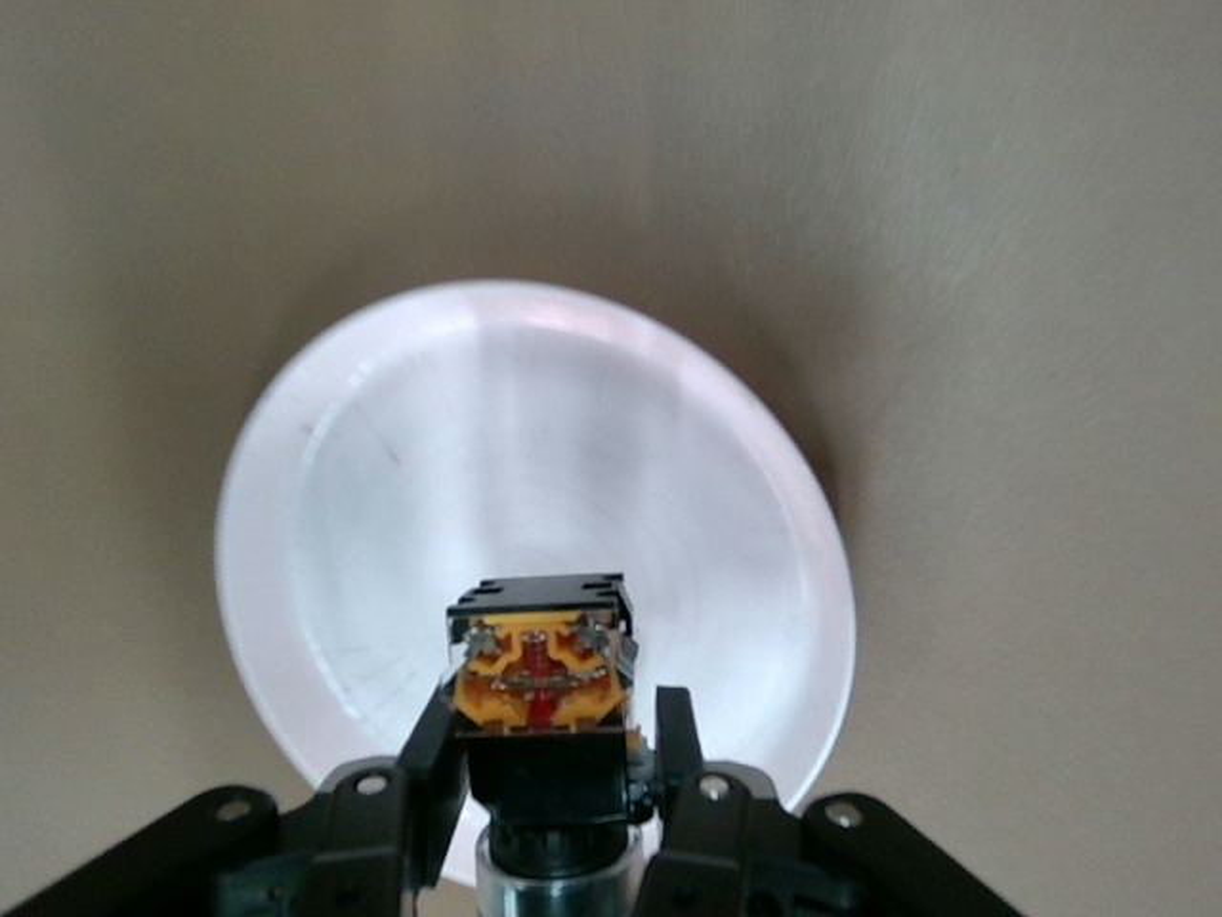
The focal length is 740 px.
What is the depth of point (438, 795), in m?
0.128
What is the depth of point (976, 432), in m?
0.187
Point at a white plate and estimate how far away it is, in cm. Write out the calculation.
Location: (468, 434)
Edge pixels: (219, 524), (842, 552)
Apparent size = √((842 − 219)² + (552 − 524)²) = 624 px
Actual size ≈ 17.9 cm
Depth = focal length × actual size / apparent size = 740 × 17.9 / 624 = 21.2 cm
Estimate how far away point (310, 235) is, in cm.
21.3
